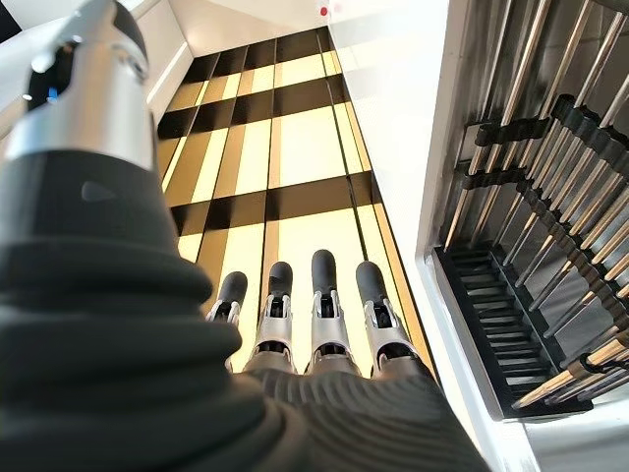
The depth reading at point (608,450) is twenty-nine centimetres.
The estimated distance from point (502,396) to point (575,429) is seven centimetres.
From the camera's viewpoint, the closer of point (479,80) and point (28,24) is point (479,80).
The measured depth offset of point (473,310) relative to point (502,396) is six centimetres.
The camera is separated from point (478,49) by twenty-four centimetres.
